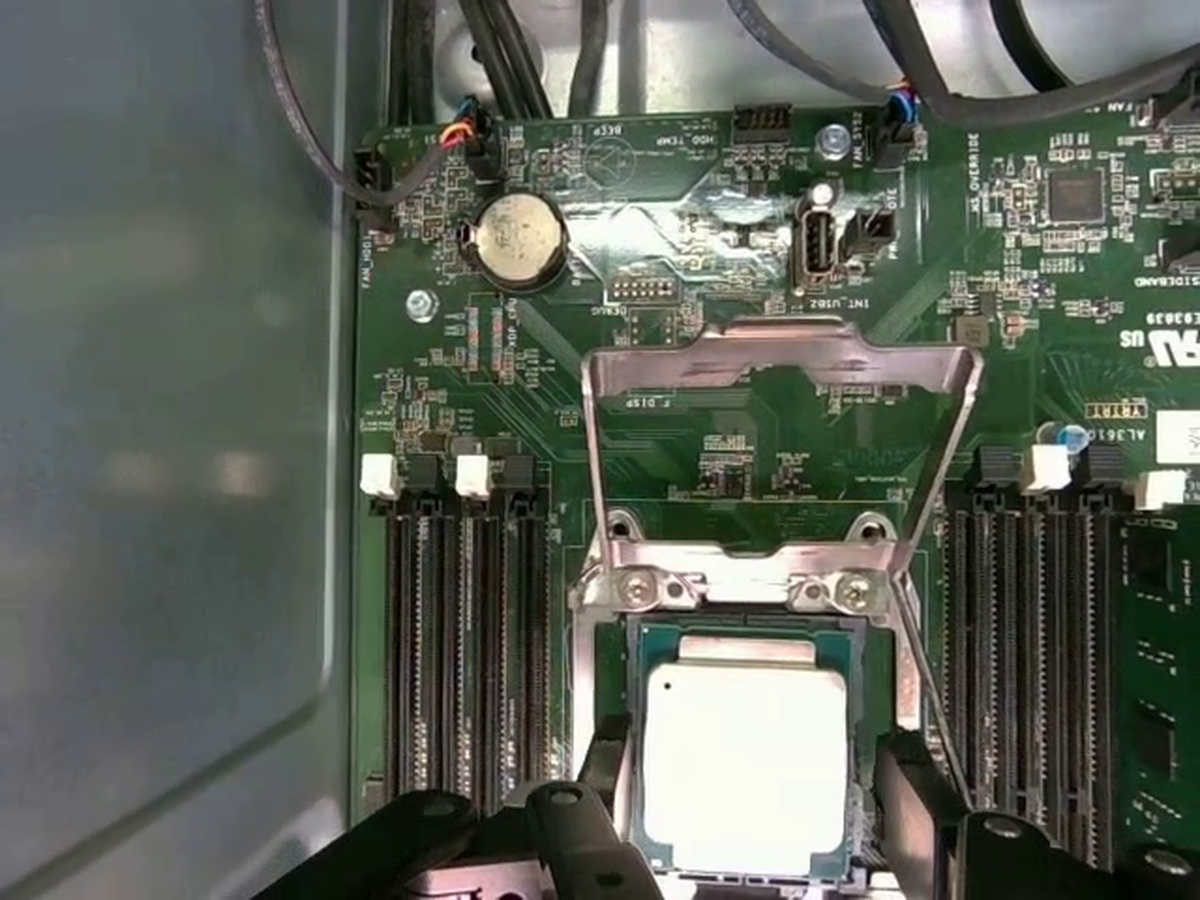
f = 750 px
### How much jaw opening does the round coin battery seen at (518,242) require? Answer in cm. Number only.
2.4

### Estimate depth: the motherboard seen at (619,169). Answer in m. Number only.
0.170

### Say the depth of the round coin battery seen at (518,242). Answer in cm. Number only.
16.6

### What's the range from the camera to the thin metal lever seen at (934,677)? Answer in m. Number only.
0.158

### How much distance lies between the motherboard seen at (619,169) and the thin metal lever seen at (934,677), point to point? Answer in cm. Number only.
13.2

